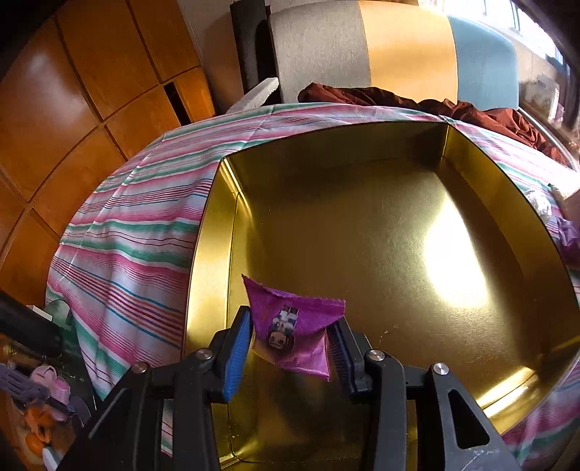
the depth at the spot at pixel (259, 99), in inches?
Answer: Roughly 23.4 inches.
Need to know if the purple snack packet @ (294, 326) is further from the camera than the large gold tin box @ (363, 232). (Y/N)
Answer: N
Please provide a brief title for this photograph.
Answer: Robotic Gripper Above a Container
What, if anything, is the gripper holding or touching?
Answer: A small purple packet
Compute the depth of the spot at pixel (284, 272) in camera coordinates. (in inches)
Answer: Approximately 7.1 inches.
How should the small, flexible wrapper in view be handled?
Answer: It should be gripped gently so that the thin wrapper is not torn and its contents are not crushed.
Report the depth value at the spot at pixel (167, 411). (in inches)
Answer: I'd estimate 5.0 inches.
